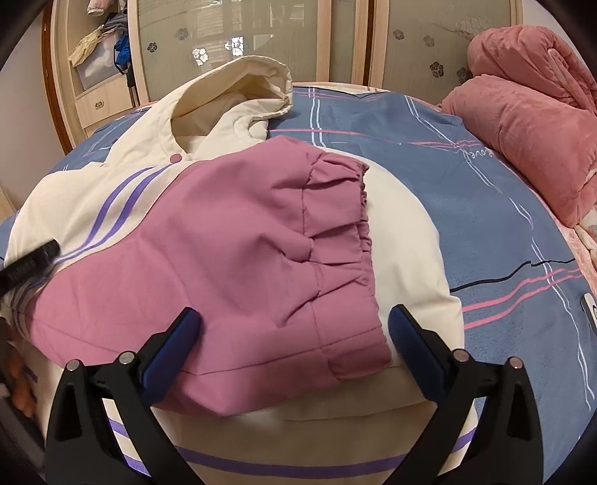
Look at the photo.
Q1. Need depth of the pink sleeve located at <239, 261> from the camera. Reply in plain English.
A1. The pink sleeve located at <239, 261> sits about 3.8 inches away.

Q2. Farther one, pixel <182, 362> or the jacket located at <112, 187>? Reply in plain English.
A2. The jacket located at <112, 187> is further away.

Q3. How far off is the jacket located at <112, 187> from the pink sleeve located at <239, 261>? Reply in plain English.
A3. They're about 5.9 inches apart.

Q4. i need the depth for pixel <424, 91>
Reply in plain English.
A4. It's 27.7 inches away.

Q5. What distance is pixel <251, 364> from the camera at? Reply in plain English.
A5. Its depth is about 3.2 inches.

